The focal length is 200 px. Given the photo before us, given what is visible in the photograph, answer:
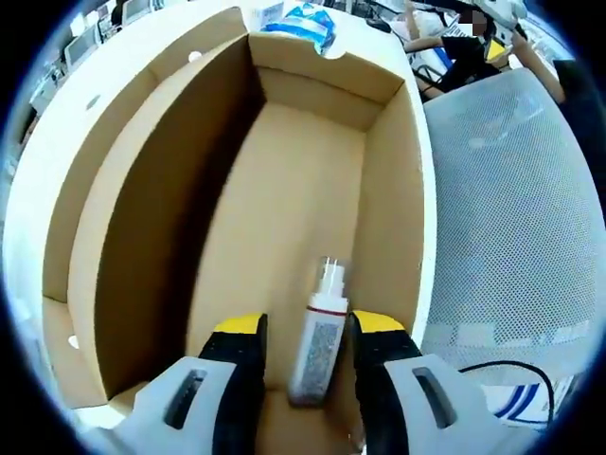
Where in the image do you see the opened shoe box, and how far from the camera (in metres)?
(284, 190), 0.177 metres

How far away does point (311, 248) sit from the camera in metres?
0.171

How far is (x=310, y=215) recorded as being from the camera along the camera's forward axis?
177 millimetres

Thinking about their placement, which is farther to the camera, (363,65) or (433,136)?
(433,136)

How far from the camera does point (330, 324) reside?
13.0 cm

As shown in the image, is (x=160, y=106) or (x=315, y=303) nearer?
(x=160, y=106)

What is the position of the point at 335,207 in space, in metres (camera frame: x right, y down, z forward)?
(0.024, -0.018, 0.186)

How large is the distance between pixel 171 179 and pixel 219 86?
0.268 ft

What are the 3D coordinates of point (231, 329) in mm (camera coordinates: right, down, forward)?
(-38, 49, 82)

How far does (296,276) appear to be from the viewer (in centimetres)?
16.2

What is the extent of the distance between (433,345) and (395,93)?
278 mm

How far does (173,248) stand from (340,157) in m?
0.179

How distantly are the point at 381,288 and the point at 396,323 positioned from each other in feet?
0.104

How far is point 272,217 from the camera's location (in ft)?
0.552

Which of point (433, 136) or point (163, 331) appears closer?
point (163, 331)

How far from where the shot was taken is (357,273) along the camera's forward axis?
156 millimetres

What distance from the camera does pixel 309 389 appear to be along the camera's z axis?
0.375 ft

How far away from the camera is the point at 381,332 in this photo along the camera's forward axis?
0.083 m

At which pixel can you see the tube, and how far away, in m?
[319, 346], 0.125 m
